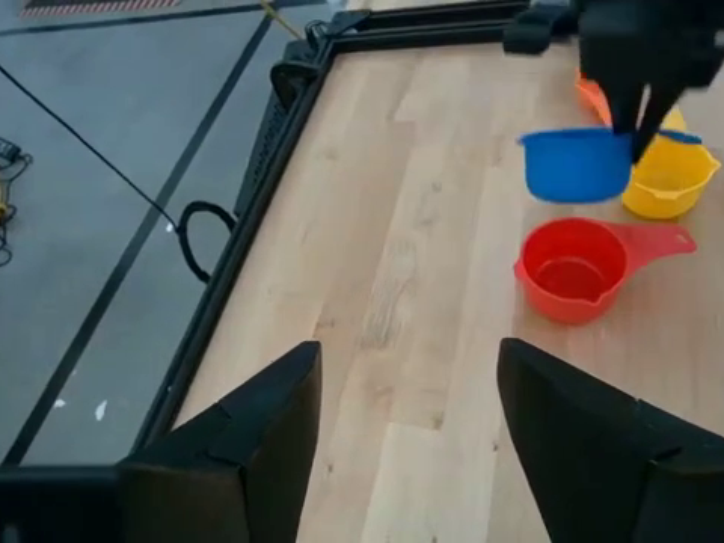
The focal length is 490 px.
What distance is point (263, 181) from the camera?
61.5 cm

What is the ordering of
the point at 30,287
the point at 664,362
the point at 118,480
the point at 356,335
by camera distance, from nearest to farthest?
the point at 118,480
the point at 664,362
the point at 356,335
the point at 30,287

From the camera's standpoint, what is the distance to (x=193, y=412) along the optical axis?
476mm

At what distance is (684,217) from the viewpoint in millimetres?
454

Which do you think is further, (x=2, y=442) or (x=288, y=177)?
(x=2, y=442)

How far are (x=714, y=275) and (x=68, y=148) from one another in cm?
290.8

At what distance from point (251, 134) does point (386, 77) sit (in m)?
1.64

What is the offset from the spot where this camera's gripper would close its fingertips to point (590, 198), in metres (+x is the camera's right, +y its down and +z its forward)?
(0.149, -0.072, 0.232)

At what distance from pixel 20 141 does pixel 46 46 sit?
940mm

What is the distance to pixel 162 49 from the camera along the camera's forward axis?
9.323 ft

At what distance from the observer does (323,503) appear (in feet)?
1.31

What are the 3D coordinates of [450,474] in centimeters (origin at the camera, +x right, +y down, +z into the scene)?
(7.1, 16.2, 38.6)

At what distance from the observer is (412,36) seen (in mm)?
708

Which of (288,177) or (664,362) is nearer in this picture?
(664,362)

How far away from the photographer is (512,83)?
2.033ft

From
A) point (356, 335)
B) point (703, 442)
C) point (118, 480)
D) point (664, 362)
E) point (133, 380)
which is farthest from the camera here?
point (133, 380)

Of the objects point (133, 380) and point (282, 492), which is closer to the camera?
point (282, 492)

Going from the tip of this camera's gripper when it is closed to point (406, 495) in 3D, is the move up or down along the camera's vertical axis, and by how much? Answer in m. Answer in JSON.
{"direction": "down", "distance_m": 0.159}

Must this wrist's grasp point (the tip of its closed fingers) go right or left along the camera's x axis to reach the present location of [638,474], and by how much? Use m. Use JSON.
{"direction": "right", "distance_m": 0.022}

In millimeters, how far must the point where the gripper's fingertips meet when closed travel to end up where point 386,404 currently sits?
337

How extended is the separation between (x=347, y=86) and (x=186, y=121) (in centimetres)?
193.8

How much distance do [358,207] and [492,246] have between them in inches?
6.50

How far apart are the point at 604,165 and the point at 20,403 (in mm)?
2028

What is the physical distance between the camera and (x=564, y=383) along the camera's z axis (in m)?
0.08

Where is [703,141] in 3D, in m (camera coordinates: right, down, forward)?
(0.356, -0.136, 0.497)

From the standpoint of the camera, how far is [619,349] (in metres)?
0.40

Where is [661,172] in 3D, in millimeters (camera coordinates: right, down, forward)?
(288, -95, 460)
